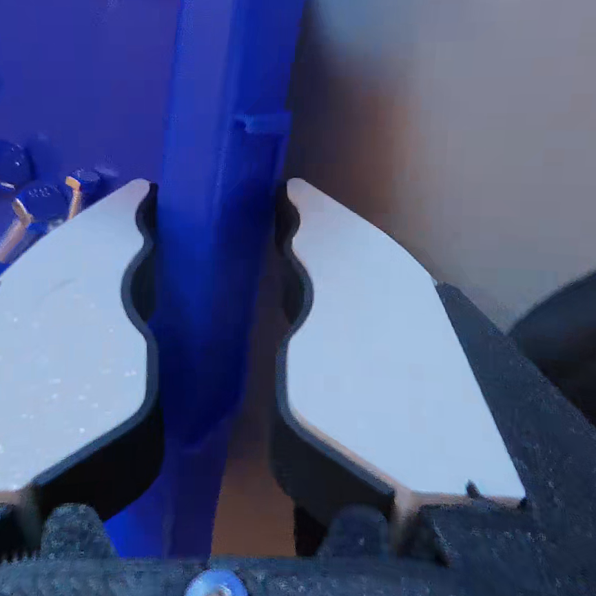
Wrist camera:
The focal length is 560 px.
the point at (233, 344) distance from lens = 13.3 cm.
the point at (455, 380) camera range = 8.3 cm.
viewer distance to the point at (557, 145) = 12.8 cm.
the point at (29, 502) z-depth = 6.2 cm.
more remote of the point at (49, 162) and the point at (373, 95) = The point at (49, 162).
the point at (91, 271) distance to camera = 9.3 cm.
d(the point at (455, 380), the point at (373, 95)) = 8.3 cm.
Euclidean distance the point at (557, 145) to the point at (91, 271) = 10.3 cm.
